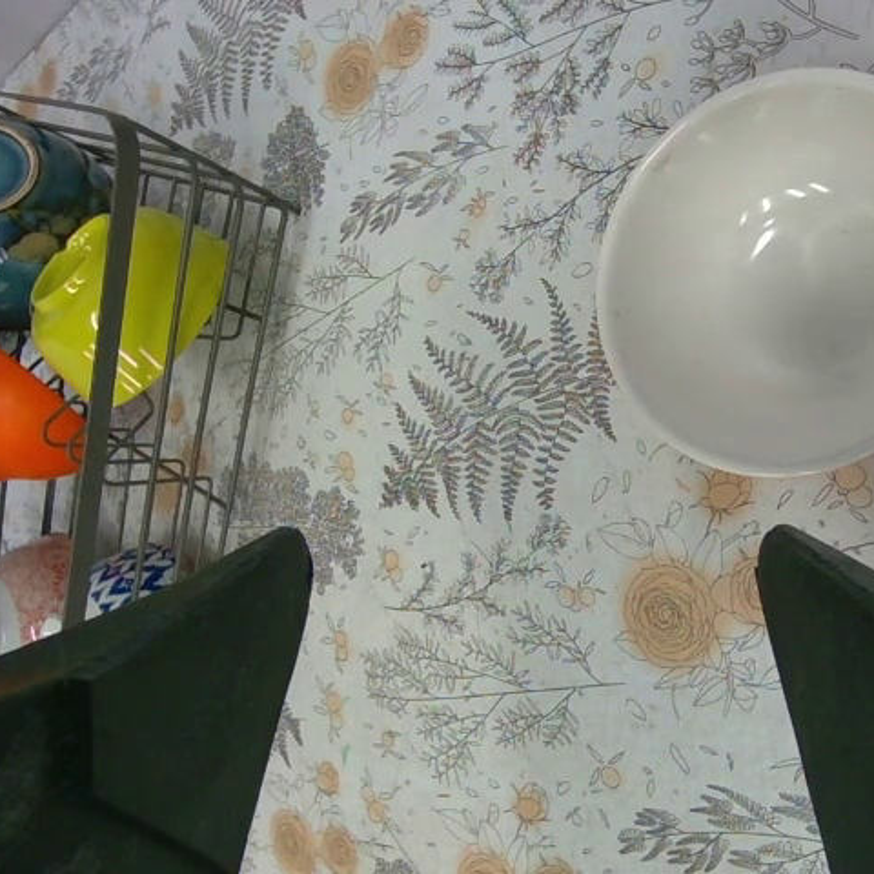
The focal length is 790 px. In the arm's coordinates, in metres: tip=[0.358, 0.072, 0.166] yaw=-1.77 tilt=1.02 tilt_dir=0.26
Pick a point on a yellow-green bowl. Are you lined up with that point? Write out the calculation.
Yellow-green bowl: pixel (66, 295)
Spot straight below the gripper: (802, 494)
Offset right in the picture ≈ -0.319 m
Offset up in the picture ≈ 0.091 m
Picture right, in the arm's axes = (cos(yaw), sin(yaw)) = (cos(-1.77), sin(-1.77)) = (-0.198, -0.980)
Picture up, in the arm's axes = (-sin(yaw), cos(yaw)) = (0.980, -0.198)
Move = offset right × picture right + offset up × picture up = -0.319 × (-0.198, -0.980) + 0.091 × (0.980, -0.198) = (0.152, 0.295) m
Target = tip + move = (0.358, 0.072) + (0.152, 0.295) = (0.510, 0.367) m
Distance to move = √(0.152² + 0.295²) = 0.332 m
Lined up (within 0.02 m)? 0.332 ≥ 0.02, so no
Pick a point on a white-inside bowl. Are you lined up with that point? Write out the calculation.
White-inside bowl: pixel (794, 283)
Spot straight below the gripper: (802, 494)
Offset right in the picture ≈ -0.001 m
Offset up in the picture ≈ 0.074 m
Picture right, in the arm's axes = (cos(yaw), sin(yaw)) = (cos(-1.77), sin(-1.77)) = (-0.198, -0.980)
Picture up, in the arm's axes = (-sin(yaw), cos(yaw)) = (0.980, -0.198)
Move = offset right × picture right + offset up × picture up = -0.001 × (-0.198, -0.980) + 0.074 × (0.980, -0.198) = (0.073, -0.014) m
Target = tip + move = (0.358, 0.072) + (0.073, -0.014) = (0.431, 0.058) m
Distance to move = √(0.073² + (-0.014)²) = 0.074 m
Lined up (within 0.02 m)? 0.074 ≥ 0.02, so no
